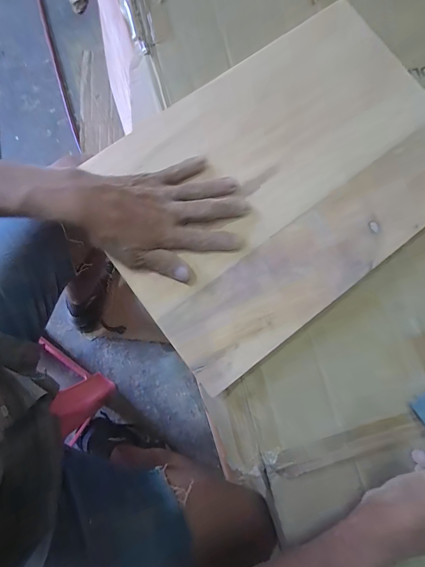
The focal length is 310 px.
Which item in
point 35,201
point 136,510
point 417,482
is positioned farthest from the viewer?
point 136,510

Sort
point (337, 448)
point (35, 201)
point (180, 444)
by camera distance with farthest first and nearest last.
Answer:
1. point (180, 444)
2. point (337, 448)
3. point (35, 201)

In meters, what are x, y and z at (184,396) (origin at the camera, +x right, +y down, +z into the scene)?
(-0.077, 0.283, 0.751)

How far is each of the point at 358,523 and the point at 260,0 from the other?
56.0 cm

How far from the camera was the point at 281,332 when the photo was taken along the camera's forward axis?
0.309 metres

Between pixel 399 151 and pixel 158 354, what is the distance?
0.605 metres

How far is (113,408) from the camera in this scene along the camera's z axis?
714mm

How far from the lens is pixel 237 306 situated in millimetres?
305

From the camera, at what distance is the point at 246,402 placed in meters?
0.314

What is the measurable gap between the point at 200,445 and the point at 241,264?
589 mm

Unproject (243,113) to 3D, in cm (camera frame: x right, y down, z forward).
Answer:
(2.9, -18.0, 33.7)

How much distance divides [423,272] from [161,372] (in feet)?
1.871

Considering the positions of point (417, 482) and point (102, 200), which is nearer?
point (102, 200)

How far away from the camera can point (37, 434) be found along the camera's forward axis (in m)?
0.334

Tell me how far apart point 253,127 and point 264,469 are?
1.141 feet

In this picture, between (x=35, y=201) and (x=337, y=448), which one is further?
(x=337, y=448)

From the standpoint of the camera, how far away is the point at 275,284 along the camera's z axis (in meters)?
0.315

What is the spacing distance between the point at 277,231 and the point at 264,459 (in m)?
0.225

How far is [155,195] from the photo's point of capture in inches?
10.79

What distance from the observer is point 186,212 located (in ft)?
0.927

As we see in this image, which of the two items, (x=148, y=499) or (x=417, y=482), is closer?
(x=417, y=482)

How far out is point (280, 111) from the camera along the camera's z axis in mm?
350

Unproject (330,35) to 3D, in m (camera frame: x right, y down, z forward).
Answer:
(0.129, -0.282, 0.380)
